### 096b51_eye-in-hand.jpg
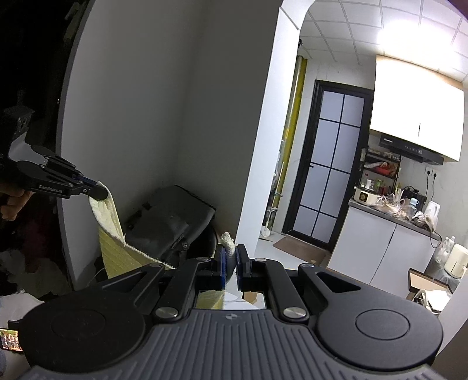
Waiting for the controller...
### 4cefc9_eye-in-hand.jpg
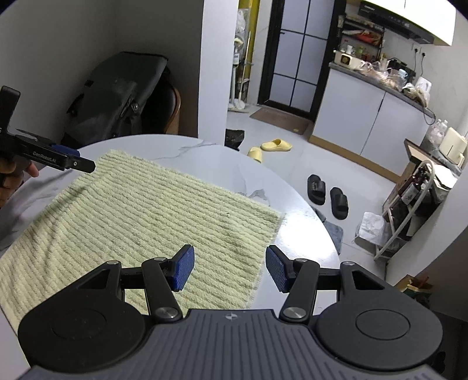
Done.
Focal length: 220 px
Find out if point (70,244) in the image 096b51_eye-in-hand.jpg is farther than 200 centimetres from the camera no
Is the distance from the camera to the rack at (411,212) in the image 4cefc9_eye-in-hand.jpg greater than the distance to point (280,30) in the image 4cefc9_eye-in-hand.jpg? no
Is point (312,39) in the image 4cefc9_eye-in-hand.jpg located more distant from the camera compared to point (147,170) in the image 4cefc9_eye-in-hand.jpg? yes
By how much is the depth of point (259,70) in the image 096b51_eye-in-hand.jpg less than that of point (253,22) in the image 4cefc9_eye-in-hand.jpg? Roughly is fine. 97 centimetres
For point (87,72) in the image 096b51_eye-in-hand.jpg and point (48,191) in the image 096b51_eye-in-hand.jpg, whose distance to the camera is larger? point (87,72) in the image 096b51_eye-in-hand.jpg
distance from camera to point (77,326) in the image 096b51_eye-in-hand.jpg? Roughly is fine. 4 centimetres
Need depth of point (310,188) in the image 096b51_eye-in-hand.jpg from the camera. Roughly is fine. 250 centimetres
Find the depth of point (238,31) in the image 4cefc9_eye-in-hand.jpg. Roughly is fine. 169 centimetres
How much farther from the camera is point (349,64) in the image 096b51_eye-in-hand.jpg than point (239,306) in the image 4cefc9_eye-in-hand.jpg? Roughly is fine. 167 centimetres
